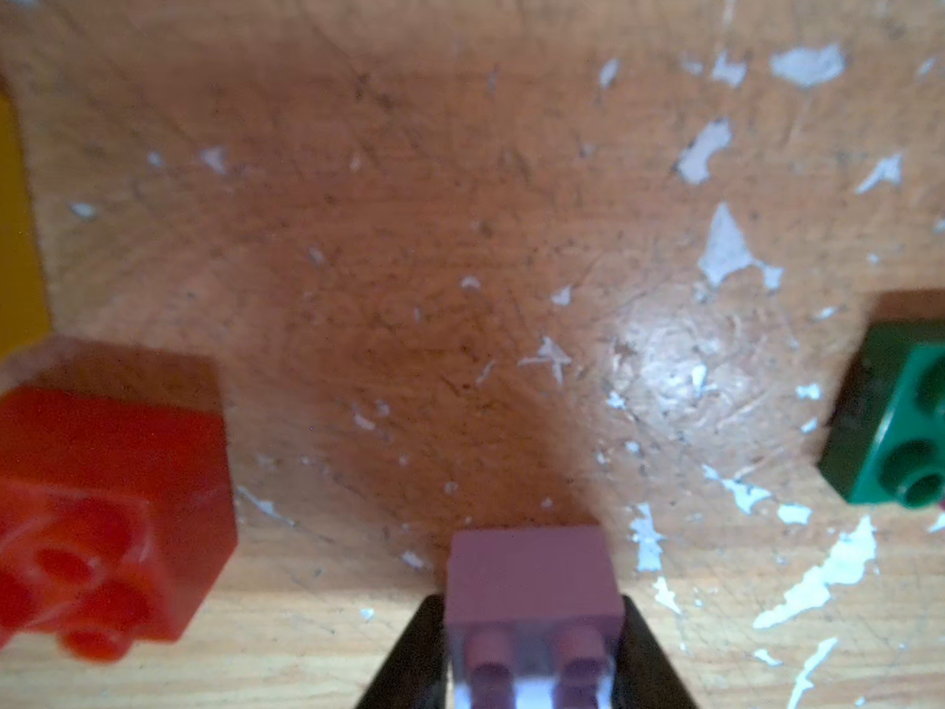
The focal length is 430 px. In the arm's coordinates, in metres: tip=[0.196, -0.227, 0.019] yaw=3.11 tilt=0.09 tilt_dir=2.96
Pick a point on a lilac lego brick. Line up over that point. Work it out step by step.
Lilac lego brick: at (534, 617)
Spot straight below the gripper: (521, 614)
Gap right in the picture ≈ 0.001 m
Gap up in the picture ≈ 0.020 m
Picture right, in the arm's axes = (cos(yaw), sin(yaw)) = (cos(3.11), sin(3.11)) = (-1.000, 0.032)
Picture up, in the arm's axes = (-sin(yaw), cos(yaw)) = (-0.032, -1.000)
Move = gap right × picture right + gap up × picture up = 0.001 × (-1.000, 0.032) + 0.020 × (-0.032, -1.000) = (-0.002, -0.020) m
New position = tip + move = (0.196, -0.227) + (-0.002, -0.020) = (0.194, -0.247) m
Distance to move = √((-0.002)² + (-0.020)²) = 0.02010 m
Lined up already (within 0.02 m)? 0.02010 ≥ 0.02, so no
